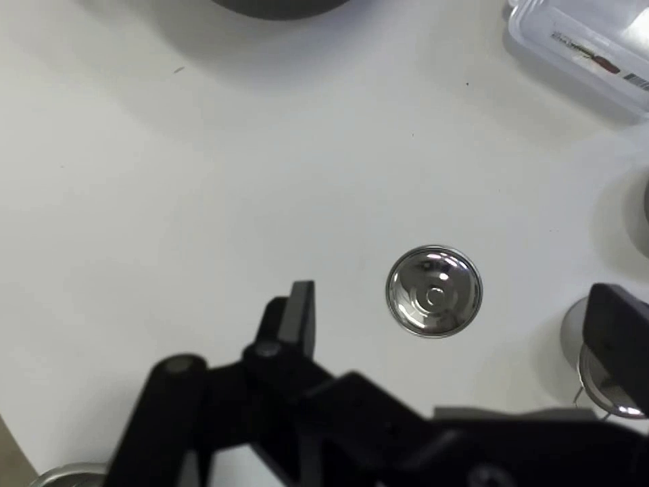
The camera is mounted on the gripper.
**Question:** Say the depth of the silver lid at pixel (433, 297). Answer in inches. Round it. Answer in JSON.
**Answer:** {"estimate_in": 19}

